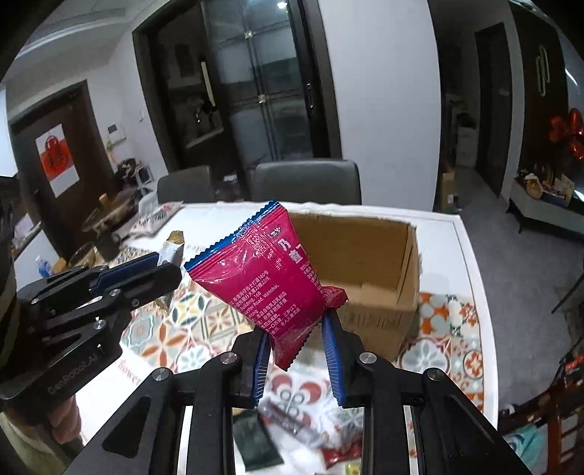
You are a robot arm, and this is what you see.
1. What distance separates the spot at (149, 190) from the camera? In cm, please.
It's 189 centimeters away.
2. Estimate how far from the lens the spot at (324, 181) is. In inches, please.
The depth is 27 inches.
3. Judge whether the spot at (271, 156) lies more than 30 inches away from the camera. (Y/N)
Y.
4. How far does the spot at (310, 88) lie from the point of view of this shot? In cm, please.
I'd say 119 centimeters.
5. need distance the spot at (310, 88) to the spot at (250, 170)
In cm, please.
About 82 centimeters.
